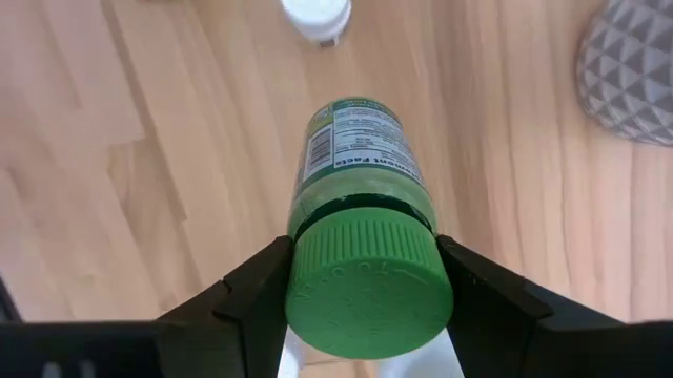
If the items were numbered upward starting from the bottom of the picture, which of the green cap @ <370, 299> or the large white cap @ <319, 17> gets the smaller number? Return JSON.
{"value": "the green cap"}
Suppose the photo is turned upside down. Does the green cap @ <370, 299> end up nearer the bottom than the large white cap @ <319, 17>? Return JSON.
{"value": "no"}
